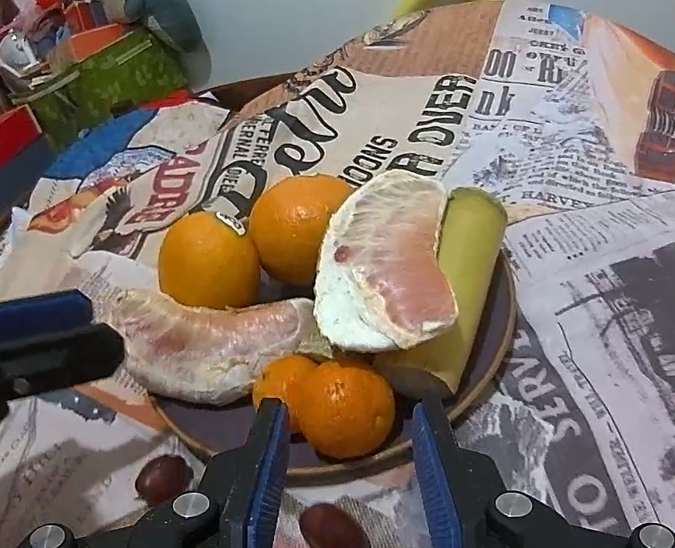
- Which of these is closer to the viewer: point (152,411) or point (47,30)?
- Point (152,411)
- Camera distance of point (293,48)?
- 1.52 m
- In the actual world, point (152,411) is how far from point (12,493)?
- 0.10 m
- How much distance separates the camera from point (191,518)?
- 0.07 m
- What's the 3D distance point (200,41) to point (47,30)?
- 0.62 m
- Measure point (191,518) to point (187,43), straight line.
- 1.79 m
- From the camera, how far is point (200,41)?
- 1.59 m
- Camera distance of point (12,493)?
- 0.19 m
